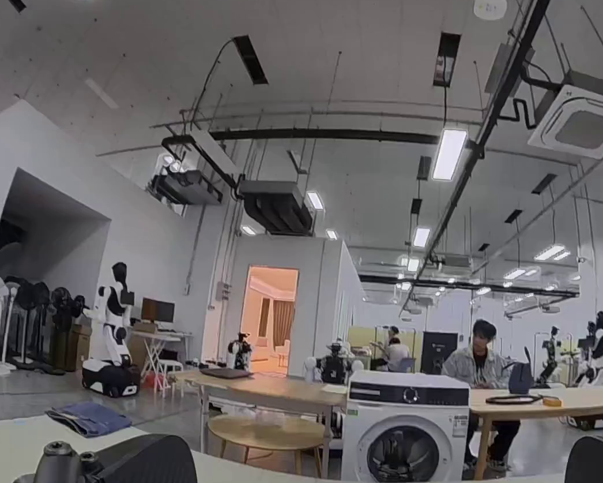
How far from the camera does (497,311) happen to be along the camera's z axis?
25.578ft

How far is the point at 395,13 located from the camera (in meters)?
3.876

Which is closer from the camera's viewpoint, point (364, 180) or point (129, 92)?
point (129, 92)

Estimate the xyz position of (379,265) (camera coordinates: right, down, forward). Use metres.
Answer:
(2.321, 0.719, 9.650)

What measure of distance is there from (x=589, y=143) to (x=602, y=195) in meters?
4.163

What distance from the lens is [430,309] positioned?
331.56 inches

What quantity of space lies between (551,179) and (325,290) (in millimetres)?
6173

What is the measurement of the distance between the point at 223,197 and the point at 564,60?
682.7 centimetres

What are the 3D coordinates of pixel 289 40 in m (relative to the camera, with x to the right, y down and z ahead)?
(-0.349, -3.256, 4.781)

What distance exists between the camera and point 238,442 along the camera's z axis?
4.997 feet

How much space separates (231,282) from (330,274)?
2.135 meters

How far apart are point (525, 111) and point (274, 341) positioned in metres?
6.191

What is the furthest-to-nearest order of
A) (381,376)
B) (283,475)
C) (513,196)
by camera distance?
(513,196), (381,376), (283,475)

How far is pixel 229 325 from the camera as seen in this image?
675.5cm

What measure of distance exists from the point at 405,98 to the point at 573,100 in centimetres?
364.2

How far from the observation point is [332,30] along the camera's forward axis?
445.1cm

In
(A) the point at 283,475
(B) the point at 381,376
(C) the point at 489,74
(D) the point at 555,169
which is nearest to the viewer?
(A) the point at 283,475

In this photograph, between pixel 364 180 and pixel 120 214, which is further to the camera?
pixel 364 180

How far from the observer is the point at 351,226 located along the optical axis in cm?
1080.9

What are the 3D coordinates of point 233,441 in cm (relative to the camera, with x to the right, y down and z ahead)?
(-41.5, 104.0, 153.9)

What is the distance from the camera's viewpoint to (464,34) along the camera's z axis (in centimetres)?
385.8

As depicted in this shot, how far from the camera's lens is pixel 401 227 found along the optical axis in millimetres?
10189
